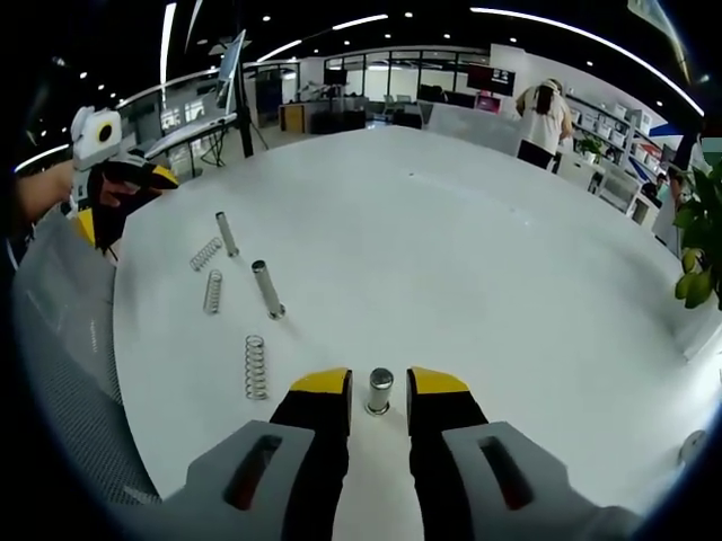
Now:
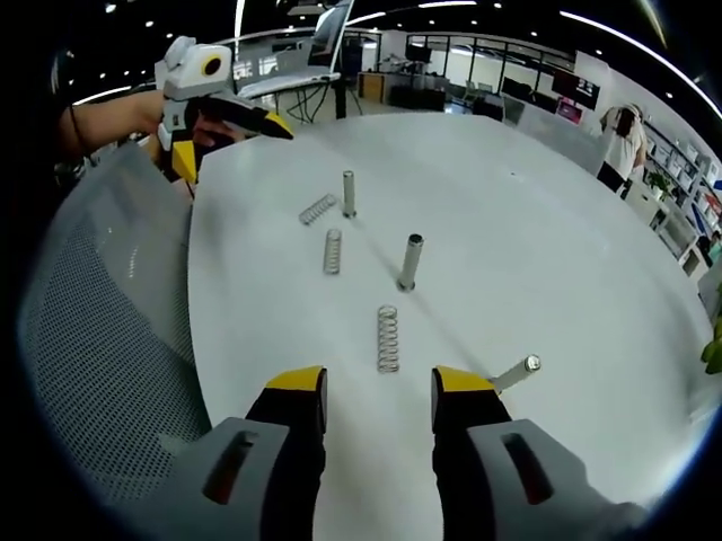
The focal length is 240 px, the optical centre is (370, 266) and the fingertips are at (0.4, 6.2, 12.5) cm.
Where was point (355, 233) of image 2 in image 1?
[237, 270]
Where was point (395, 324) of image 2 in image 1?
[262, 352]
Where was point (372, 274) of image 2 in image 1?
[249, 306]
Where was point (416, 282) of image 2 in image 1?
[287, 307]
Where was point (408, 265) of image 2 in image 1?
[266, 292]
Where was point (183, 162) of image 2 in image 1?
[85, 230]
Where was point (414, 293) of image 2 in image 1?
[285, 318]
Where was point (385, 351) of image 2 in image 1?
[253, 380]
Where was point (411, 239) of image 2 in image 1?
[254, 266]
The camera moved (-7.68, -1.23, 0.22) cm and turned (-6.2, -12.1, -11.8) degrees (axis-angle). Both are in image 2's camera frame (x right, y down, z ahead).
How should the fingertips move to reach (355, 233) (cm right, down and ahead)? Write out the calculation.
In image 1: (237, 270)
Lens distortion: too large to triangulate
Depth by eye ≈ 26.1 cm
Right of the camera = (x - centre x) * depth / focal length = (355 - 370) * 26.1 / 240 = -1.6 cm
Down from the camera = (y - centre y) * depth / focal length = (233 - 266) * 26.1 / 240 = -3.6 cm
Offset = (right, down, depth) - fingertips = (-1.6, -3.6, 26.1) - (0.4, 6.2, 12.5) = (-2.0, -9.8, 13.6) cm
If I closed now, would that point be between the fingertips? no
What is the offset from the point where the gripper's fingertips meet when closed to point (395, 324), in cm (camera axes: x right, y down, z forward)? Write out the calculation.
In image 1: (262, 352)
Lens distortion: too large to triangulate
Depth by eye ≈ 18.9 cm
Right of the camera = (x - centre x) * depth / focal length = (395 - 370) * 18.9 / 240 = 2.0 cm
Down from the camera = (y - centre y) * depth / focal length = (324 - 266) * 18.9 / 240 = 4.6 cm
Offset = (right, down, depth) - fingertips = (2.0, 4.6, 18.9) - (0.4, 6.2, 12.5) = (1.6, -1.6, 6.4) cm
If I closed now, would that point be between the fingertips? no
